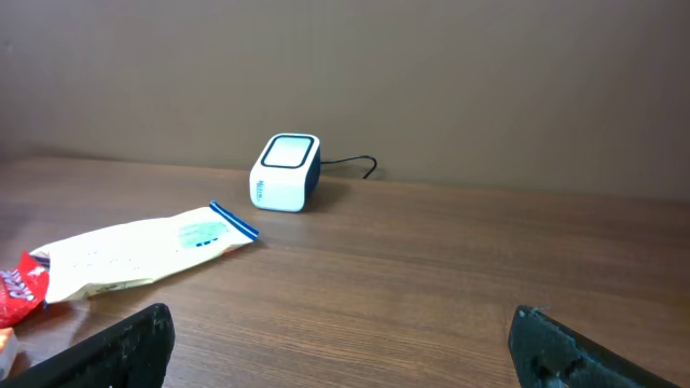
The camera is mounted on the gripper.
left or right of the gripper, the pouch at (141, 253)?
My answer: left.
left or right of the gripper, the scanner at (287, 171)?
My answer: left.
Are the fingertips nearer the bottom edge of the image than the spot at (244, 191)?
Yes.
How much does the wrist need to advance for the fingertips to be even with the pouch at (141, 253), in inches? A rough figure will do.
That'd be 10 in.
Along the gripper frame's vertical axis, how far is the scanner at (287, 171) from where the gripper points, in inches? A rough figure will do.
Shift 5 in down.
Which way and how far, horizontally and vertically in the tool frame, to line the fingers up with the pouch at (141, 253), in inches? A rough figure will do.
Shift 9 in left and 6 in down.
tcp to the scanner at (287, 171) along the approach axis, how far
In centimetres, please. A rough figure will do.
41 cm along the approach axis.
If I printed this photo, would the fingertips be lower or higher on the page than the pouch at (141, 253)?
In the photo, the fingertips appear lower than the pouch at (141, 253).
